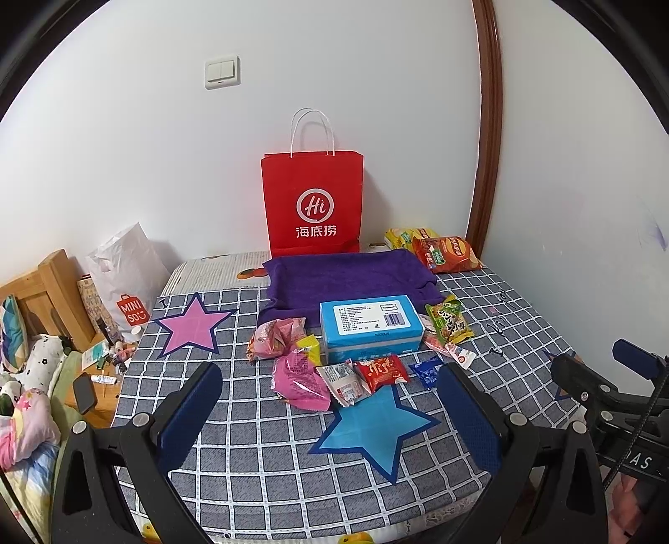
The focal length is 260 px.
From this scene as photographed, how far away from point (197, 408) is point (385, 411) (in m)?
0.297

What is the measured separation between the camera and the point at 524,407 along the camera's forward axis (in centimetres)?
29.0

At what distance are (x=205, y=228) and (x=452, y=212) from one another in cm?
78.3

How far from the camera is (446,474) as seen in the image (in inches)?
9.13

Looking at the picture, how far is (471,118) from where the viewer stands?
59.8 centimetres

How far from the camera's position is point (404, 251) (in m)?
0.628

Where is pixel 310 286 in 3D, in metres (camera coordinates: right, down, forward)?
(-0.045, -0.010, 0.564)

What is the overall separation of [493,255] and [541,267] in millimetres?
218

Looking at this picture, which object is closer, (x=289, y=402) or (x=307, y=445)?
(x=307, y=445)

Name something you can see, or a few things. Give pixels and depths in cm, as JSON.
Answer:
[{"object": "blue box", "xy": [370, 327], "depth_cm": 38.3}, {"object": "red packet", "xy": [381, 370], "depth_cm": 35.8}, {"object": "white Miniso bag", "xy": [128, 278], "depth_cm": 50.2}, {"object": "purple cloth", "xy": [347, 280], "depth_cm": 58.1}, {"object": "red paper bag", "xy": [314, 205], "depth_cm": 56.0}, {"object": "small blue packet", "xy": [427, 373], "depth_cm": 35.6}]

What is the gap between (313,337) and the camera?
0.336m

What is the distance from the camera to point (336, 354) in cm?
38.1

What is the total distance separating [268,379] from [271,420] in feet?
0.241

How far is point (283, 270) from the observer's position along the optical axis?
1.878ft

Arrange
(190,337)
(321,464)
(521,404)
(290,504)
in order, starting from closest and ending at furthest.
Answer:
(290,504) → (321,464) → (521,404) → (190,337)

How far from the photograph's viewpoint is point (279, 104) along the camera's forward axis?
0.507 metres

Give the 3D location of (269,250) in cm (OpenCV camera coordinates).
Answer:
(-17.7, -11.5, 72.3)

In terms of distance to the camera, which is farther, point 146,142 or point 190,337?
point 146,142
